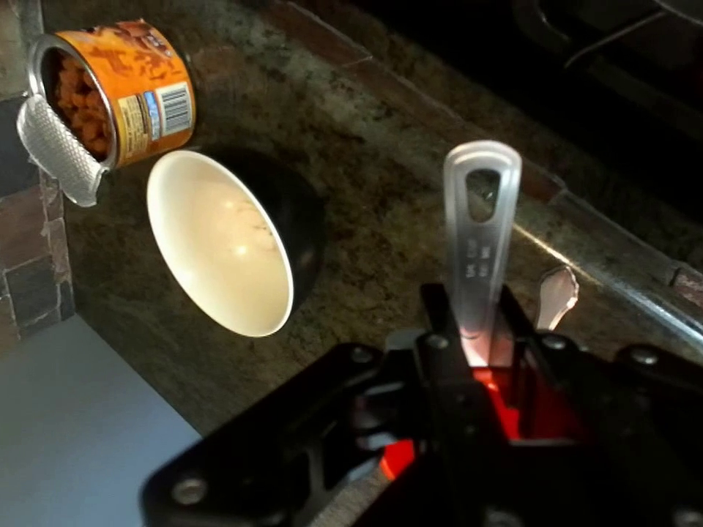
the bowl at (x=207, y=245) z distance from camera:
35 centimetres.
range the can at (x=162, y=69) to the surface at (x=11, y=110):
21 centimetres.
depth to the surface at (x=601, y=163):
38 centimetres.
